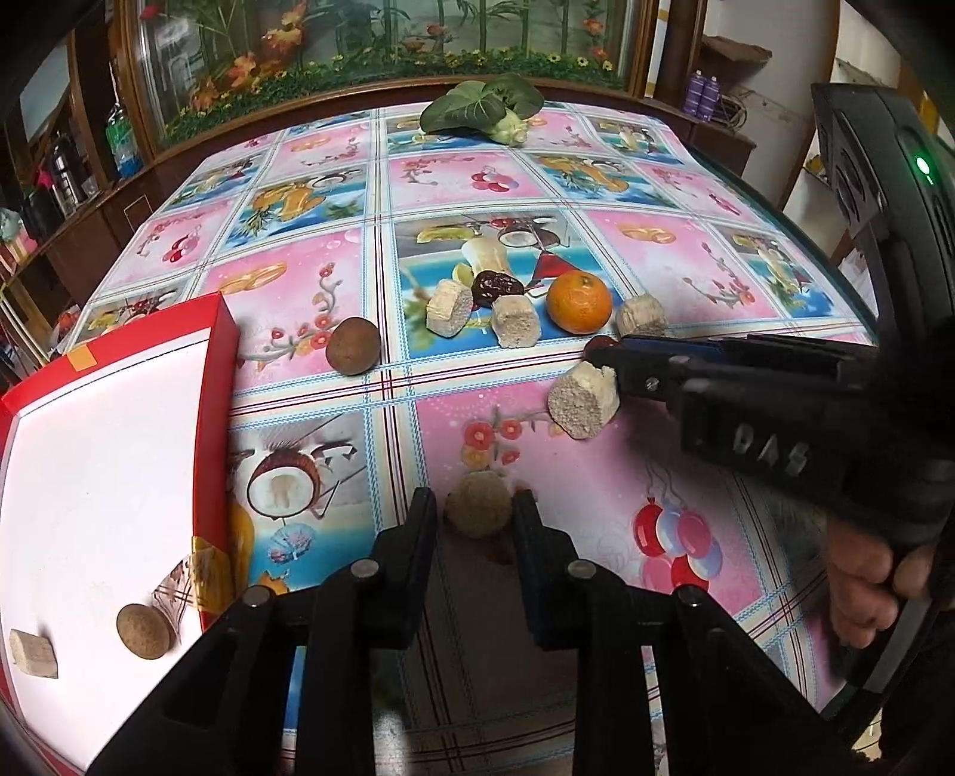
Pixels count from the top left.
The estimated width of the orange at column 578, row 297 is 1.2 inches.
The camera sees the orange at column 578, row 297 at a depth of 6.2 inches.
